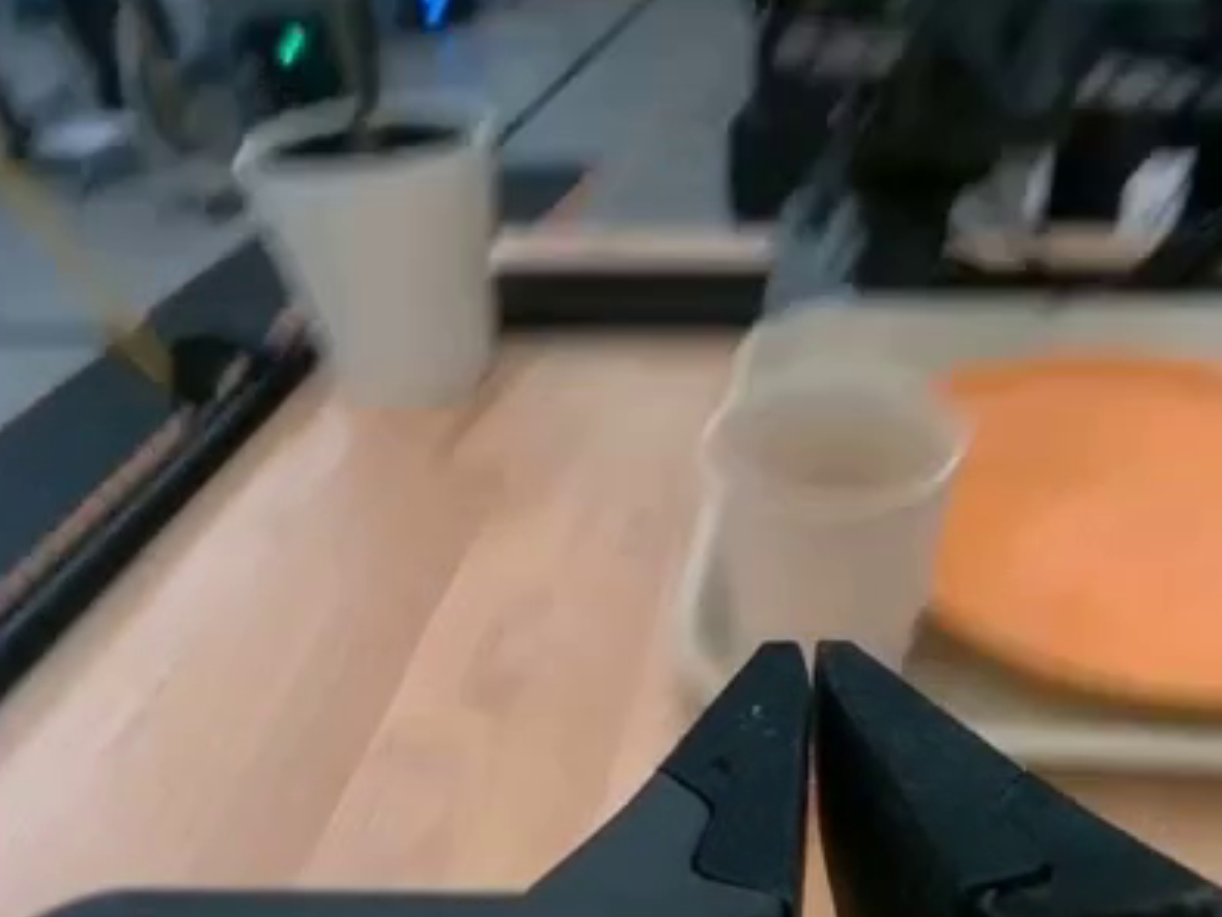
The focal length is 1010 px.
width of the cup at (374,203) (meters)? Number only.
0.111
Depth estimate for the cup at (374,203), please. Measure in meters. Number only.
0.496
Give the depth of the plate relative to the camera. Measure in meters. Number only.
0.425
